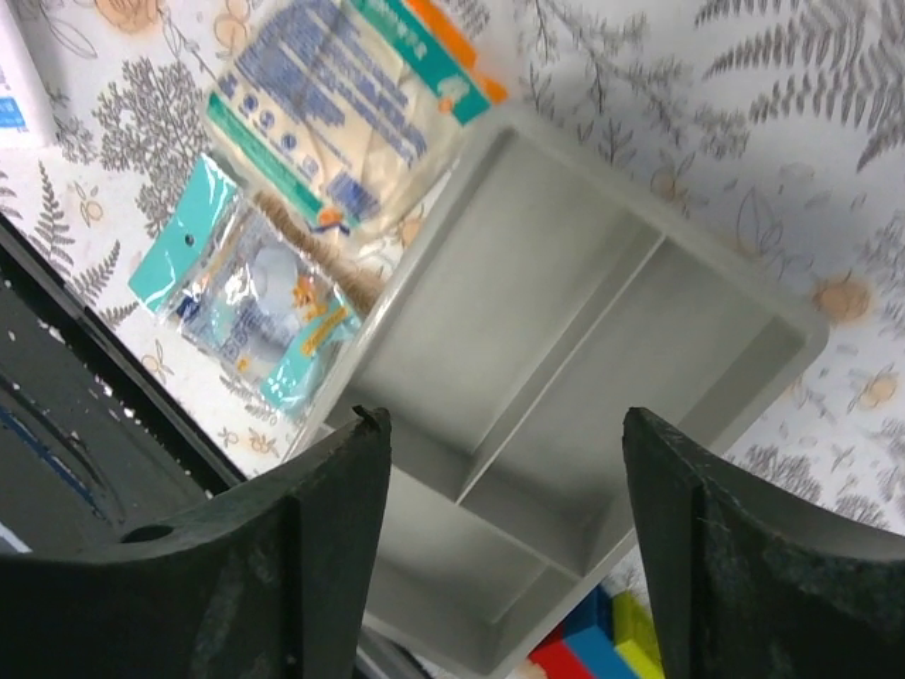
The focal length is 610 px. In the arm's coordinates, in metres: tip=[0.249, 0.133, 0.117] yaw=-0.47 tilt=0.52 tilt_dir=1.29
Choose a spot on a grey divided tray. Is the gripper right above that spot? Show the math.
Grey divided tray: pixel (567, 310)
Where the gripper would land: (539, 291)
Error right in the image ≈ 0.012 m
Error up in the image ≈ -0.008 m
Image right, in the arm's axes = (cos(yaw), sin(yaw)) = (cos(-0.47), sin(-0.47)) = (0.892, -0.453)
Image up, in the arm's axes = (-sin(yaw), cos(yaw)) = (0.453, 0.892)
Move = error right × image right + error up × image up = 0.012 × (0.892, -0.453) + (-0.008) × (0.453, 0.892) = (0.007, -0.013) m
New position = tip + move = (0.249, 0.133) + (0.007, -0.013) = (0.256, 0.120) m
Distance to move = √(0.007² + (-0.013)²) = 0.015 m
Lined up (within 0.02 m)? 0.015 < 0.02, so yes
